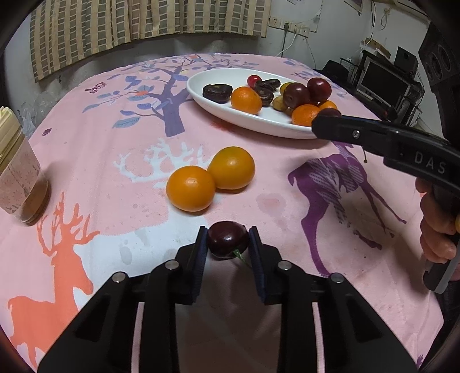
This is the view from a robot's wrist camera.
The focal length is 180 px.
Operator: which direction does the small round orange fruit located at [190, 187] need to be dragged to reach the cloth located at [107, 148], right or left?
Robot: left
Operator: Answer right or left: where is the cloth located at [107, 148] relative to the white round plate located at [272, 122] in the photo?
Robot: left
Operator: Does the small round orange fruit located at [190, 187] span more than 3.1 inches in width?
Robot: no
